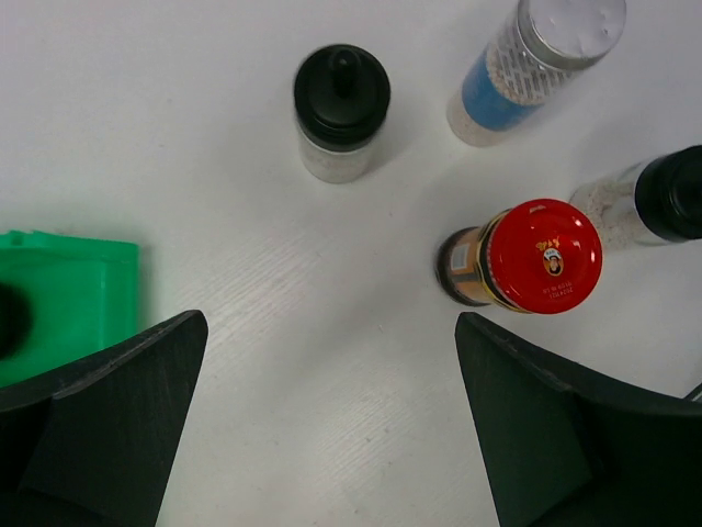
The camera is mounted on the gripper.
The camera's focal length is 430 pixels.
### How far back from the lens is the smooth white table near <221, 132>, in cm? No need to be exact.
About 36 cm.

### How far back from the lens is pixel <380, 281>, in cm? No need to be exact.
About 36 cm.

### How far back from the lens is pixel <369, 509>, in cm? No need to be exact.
About 36 cm.

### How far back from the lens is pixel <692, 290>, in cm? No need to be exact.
About 38 cm.

